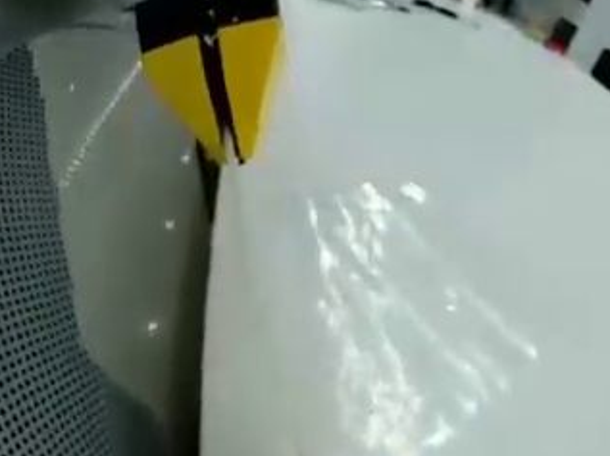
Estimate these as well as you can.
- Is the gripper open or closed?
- The gripper looks closed, with its yellow and black parts together at the tip.
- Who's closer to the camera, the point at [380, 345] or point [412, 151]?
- the point at [380, 345]
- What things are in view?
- A yellow and black tapered gripper tip, a shiny white surface, a dark perforated panel or mesh, and some blurry items in the background.
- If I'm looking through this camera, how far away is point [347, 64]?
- about 19.0 inches
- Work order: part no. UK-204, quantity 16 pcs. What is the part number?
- UK-204
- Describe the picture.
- A yellow and black gripper tip points down at the edge of a glossy white surface, with a grey area and a dark perforated material to the left.
